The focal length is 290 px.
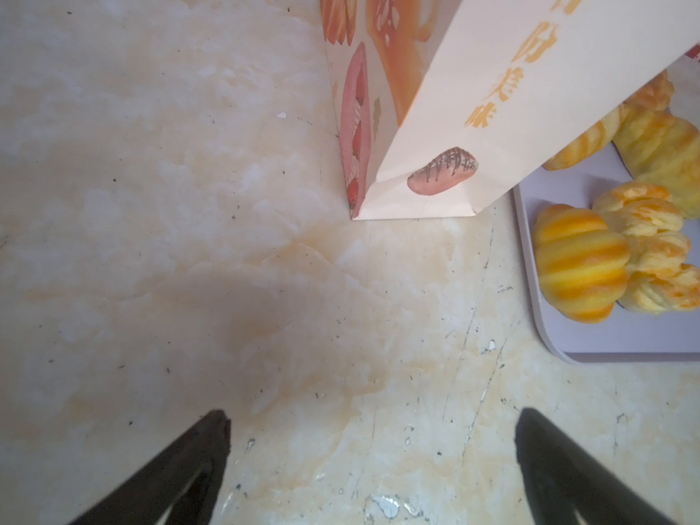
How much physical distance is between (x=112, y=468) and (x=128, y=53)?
231mm

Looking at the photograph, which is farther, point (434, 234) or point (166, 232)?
point (434, 234)

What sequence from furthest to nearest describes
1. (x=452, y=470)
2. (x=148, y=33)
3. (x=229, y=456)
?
(x=148, y=33), (x=452, y=470), (x=229, y=456)

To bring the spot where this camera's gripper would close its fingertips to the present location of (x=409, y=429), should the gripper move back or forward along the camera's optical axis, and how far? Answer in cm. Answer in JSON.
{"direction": "forward", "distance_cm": 8.8}

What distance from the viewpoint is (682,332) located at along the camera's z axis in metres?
0.258

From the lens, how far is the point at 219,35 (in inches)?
8.95

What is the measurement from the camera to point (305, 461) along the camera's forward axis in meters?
0.166

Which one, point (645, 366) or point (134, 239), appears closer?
point (134, 239)

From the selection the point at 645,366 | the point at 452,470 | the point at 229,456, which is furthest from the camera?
the point at 645,366

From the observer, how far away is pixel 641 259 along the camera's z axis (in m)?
0.225

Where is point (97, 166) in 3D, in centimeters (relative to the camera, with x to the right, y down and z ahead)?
(-14.5, -5.2, 18.3)

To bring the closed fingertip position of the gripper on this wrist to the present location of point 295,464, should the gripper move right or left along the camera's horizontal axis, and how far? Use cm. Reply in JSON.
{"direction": "left", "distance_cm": 3.6}

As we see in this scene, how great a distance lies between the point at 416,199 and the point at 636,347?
0.238 metres

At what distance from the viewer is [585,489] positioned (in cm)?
6.0

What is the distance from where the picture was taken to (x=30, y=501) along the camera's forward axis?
140 mm

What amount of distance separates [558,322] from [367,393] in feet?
0.547

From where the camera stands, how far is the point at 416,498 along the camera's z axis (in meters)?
0.173

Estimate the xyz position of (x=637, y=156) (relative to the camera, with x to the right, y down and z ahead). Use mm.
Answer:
(307, -106, 290)

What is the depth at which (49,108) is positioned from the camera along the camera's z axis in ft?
0.610

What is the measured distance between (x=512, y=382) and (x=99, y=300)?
26.0 centimetres

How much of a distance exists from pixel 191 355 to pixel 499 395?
19.8 centimetres

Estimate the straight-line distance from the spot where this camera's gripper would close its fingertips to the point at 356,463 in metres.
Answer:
0.096

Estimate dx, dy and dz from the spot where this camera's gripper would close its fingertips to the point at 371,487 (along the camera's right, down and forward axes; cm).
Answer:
(0.6, 7.0, 7.5)

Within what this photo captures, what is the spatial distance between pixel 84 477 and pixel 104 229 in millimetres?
113

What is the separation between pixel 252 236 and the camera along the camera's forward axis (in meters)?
0.192

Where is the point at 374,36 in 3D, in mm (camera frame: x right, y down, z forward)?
(13, -105, 145)

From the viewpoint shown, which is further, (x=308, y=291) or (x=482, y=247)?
(x=482, y=247)
